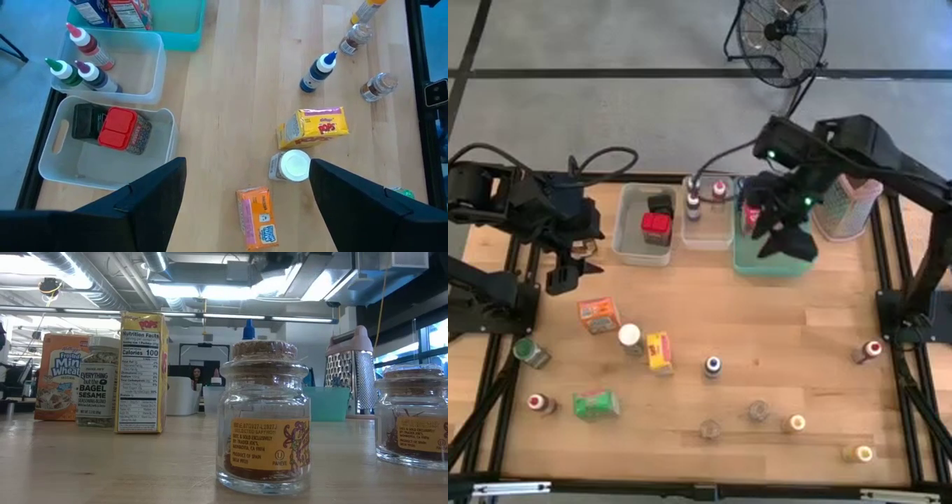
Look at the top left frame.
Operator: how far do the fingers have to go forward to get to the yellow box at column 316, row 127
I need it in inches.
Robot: 7.8 inches
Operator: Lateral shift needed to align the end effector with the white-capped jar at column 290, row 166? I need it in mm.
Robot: Right by 80 millimetres
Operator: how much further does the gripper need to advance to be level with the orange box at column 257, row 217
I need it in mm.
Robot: 134 millimetres
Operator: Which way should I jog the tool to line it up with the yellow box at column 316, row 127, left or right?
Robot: Right
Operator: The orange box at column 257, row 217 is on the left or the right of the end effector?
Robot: Right
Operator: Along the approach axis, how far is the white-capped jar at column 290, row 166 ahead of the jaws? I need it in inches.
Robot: 7.3 inches
